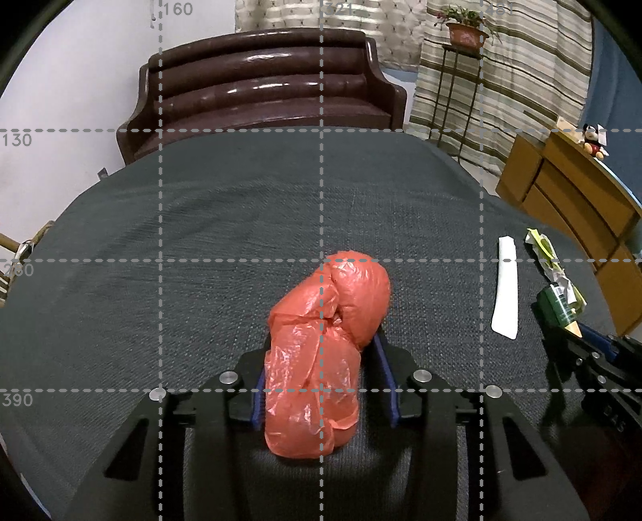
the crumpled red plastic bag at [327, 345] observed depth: 9.1 cm
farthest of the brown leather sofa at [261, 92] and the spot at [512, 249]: the brown leather sofa at [261, 92]
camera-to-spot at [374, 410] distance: 10.7 cm
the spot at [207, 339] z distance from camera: 12.7 cm
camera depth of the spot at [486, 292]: 15.3 cm
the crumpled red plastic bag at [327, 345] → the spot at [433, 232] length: 14.7 cm
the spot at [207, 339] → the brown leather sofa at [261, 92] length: 184.5 cm
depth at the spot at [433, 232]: 19.1 cm
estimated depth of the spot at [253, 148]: 32.8 cm
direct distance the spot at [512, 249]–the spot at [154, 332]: 27.9 cm
